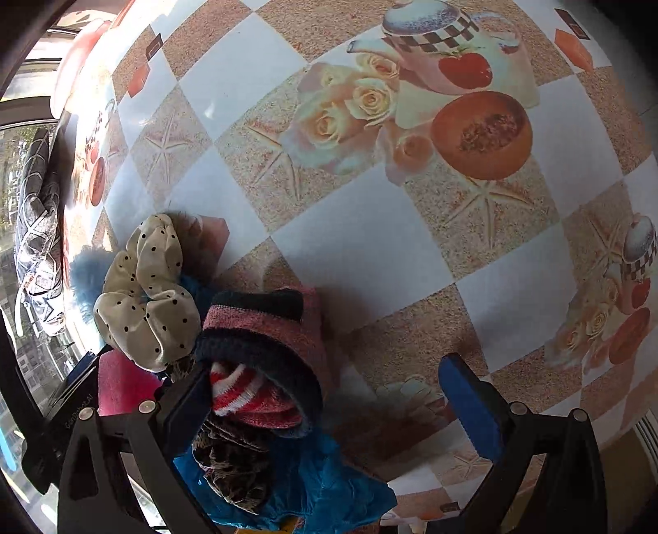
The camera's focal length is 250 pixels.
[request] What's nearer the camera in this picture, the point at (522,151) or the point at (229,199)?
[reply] point at (522,151)
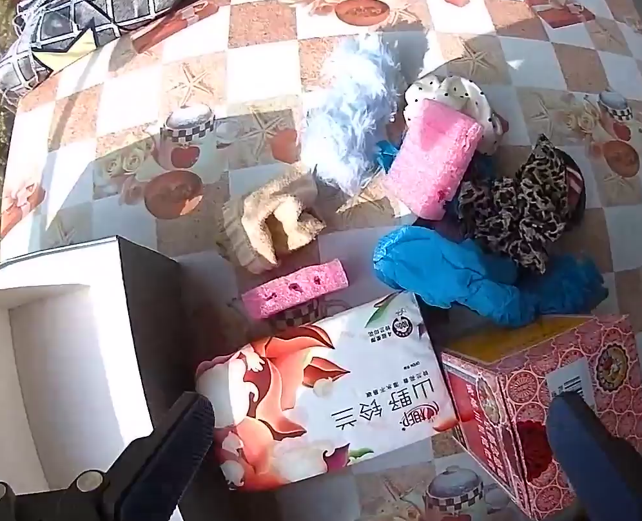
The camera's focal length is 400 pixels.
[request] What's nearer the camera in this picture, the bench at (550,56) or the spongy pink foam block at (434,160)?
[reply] spongy pink foam block
